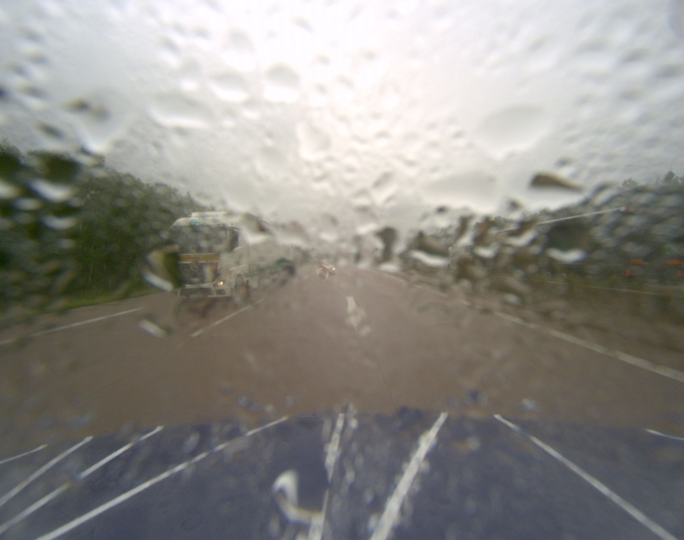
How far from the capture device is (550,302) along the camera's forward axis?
7.46m

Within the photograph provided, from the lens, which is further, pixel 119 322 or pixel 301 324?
pixel 119 322

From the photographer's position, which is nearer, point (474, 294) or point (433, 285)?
point (474, 294)

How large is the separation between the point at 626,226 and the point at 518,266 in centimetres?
862

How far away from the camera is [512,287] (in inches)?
359

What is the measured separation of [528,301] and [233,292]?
10.5 m

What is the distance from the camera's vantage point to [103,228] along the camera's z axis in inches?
1224

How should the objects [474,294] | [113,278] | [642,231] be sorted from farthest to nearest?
1. [113,278]
2. [642,231]
3. [474,294]

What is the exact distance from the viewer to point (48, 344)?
6.76 metres

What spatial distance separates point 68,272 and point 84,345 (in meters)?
27.1

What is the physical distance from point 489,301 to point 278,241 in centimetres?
1491

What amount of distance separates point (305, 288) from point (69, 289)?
81.3 feet

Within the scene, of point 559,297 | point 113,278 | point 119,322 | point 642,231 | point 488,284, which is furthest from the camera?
point 113,278

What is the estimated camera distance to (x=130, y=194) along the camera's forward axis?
35898 millimetres

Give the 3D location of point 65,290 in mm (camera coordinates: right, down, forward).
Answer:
(-24514, 1811, 26958)

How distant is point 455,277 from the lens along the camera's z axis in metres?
13.8

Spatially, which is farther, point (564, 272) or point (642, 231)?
point (564, 272)

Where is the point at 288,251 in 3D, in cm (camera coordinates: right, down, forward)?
(-454, -159, 2564)

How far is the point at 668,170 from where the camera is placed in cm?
1168

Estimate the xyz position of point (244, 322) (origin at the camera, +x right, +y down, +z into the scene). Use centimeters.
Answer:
(-265, 142, 830)

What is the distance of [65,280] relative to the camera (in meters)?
27.0

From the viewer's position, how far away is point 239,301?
12554mm

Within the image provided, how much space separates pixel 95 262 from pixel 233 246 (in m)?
31.5
